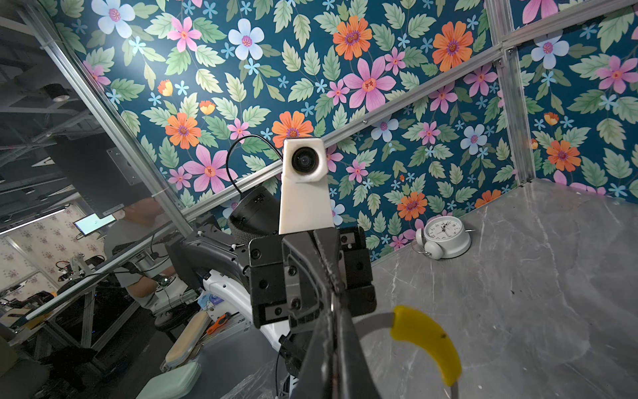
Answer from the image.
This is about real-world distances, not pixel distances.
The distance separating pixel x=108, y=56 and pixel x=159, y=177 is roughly 28.8 cm.
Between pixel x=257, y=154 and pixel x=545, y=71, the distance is 78.8 cm.
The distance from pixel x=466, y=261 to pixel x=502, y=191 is 37.1 cm.
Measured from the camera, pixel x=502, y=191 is 78.1 cm away.
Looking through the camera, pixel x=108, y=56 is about 54.7 cm away.
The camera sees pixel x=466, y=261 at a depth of 56.5 cm.
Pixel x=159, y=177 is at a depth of 62.5 cm.
